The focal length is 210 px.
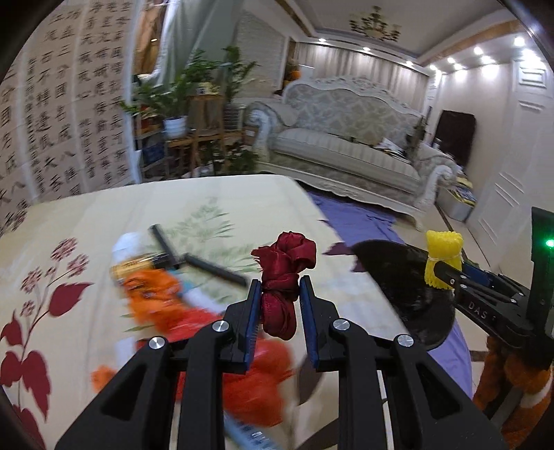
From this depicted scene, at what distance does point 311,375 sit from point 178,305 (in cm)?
13.0

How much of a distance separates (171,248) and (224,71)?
140.0cm

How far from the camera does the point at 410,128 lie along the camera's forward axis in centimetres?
169.7

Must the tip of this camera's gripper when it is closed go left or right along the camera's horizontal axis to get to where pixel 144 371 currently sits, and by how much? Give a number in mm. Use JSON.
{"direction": "left", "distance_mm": 45}

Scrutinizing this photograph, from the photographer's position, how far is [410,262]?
425mm

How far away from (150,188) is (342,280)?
15.45 inches

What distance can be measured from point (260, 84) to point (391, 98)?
243.5 cm

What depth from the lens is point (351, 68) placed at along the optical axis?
4.077m

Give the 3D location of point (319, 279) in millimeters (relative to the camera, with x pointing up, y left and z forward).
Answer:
(-55, -46, 245)

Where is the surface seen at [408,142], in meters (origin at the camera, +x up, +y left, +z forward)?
(0.926, -1.307, 1.729)

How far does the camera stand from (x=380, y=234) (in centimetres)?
142.7

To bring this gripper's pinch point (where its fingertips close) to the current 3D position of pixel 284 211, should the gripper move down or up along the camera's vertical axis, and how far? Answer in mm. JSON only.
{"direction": "up", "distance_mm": 71}

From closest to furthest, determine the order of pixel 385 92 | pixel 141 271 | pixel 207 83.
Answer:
pixel 141 271 → pixel 207 83 → pixel 385 92

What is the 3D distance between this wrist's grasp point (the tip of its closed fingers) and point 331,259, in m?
0.159

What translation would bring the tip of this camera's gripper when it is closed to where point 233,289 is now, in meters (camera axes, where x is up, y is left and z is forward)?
(-0.026, 0.050, 0.089)

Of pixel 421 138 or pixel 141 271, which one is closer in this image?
pixel 141 271

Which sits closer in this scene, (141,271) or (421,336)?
(141,271)

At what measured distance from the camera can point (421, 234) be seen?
1.561m

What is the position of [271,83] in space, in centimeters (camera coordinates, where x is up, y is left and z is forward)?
(300.2, 16.0, 351.2)

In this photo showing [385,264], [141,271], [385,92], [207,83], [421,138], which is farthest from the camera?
[385,92]

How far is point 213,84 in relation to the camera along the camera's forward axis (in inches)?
43.07

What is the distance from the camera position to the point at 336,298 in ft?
0.741

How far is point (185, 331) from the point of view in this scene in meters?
0.126

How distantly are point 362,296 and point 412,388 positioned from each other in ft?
0.662

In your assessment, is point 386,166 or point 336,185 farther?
point 336,185

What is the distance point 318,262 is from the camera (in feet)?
0.882

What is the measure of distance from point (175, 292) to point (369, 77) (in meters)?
6.149
